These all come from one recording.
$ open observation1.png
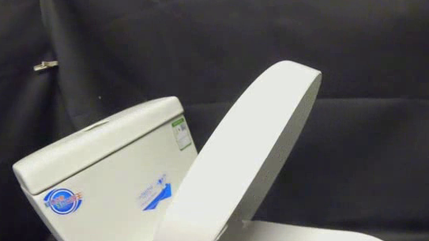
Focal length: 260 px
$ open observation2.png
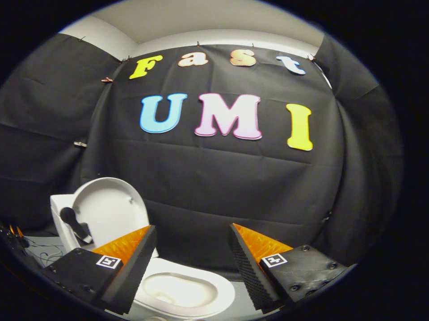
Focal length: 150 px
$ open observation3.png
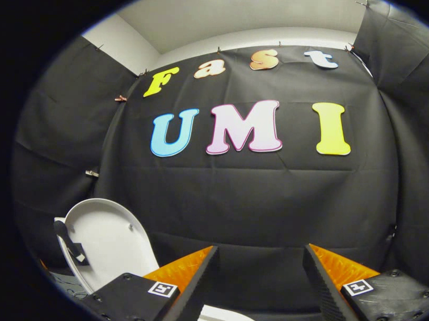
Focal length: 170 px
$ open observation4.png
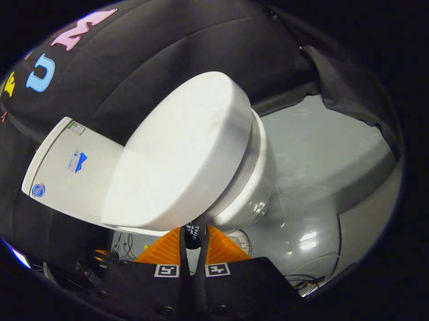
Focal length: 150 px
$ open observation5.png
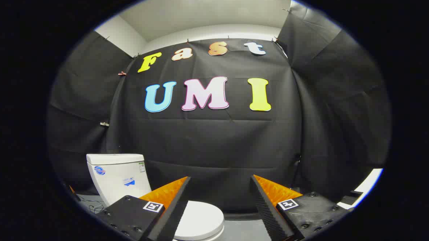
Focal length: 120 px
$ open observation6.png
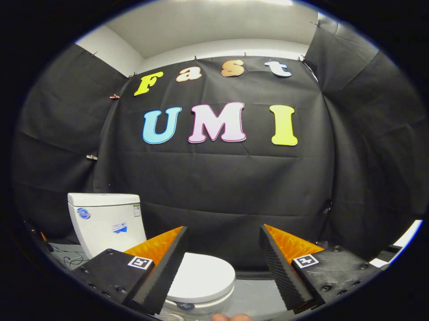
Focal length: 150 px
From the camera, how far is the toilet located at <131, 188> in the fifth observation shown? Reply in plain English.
The camera is 38.9 cm from the toilet located at <131, 188> in the fifth observation shown.
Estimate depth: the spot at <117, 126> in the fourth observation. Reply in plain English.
Around 63.6 cm.
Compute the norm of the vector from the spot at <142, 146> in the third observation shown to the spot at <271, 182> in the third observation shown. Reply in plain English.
Roughly 82.7 cm.
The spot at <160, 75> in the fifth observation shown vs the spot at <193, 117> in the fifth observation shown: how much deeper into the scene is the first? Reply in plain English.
Around 18.2 cm, I think.
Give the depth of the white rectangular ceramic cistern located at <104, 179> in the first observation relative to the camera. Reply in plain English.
I'd say 35.2 cm.
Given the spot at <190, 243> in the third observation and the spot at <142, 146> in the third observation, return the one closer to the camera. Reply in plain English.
That's the spot at <190, 243> in the third observation.
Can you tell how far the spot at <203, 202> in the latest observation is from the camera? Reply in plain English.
The camera is 77.4 cm from the spot at <203, 202> in the latest observation.
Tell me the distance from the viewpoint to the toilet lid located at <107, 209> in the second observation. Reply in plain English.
Roughly 34.0 cm from the viewpoint.
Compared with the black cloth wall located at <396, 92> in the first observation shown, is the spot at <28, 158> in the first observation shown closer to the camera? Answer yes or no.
yes
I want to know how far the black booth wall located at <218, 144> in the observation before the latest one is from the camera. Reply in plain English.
Roughly 76.1 cm.
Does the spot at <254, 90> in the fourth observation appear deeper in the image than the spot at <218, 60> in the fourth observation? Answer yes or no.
yes
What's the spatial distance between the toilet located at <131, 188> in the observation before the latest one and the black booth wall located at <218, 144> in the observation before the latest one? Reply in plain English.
62.2 cm or so.
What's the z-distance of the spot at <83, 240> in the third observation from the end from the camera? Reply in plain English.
That's 61.5 cm.
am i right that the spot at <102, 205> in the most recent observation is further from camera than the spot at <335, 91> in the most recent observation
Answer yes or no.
no
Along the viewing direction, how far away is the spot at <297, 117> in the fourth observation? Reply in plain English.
About 48.7 cm from the camera.
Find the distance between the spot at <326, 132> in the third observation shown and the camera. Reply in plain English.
62.1 cm.
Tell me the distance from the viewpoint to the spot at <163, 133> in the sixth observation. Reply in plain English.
The spot at <163, 133> in the sixth observation sits about 96.4 cm away.
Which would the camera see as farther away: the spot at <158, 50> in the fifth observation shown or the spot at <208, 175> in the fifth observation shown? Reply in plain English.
The spot at <158, 50> in the fifth observation shown, I'd say.
